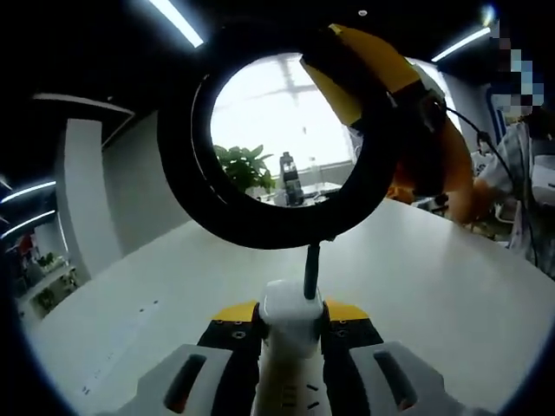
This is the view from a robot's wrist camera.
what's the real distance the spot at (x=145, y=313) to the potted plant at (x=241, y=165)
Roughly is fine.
66 centimetres.
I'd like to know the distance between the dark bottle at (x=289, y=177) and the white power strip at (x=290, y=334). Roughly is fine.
74 centimetres.
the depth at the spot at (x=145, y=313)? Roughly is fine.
20 centimetres.
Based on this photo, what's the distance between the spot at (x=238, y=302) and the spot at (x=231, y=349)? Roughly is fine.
18 centimetres.
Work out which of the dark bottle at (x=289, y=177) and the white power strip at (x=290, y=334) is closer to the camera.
The white power strip.
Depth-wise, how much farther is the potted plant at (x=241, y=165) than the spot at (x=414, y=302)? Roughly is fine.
60 centimetres.
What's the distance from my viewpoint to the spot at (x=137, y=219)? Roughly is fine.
235 centimetres.
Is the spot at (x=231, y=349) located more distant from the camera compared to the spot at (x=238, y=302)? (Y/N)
N.
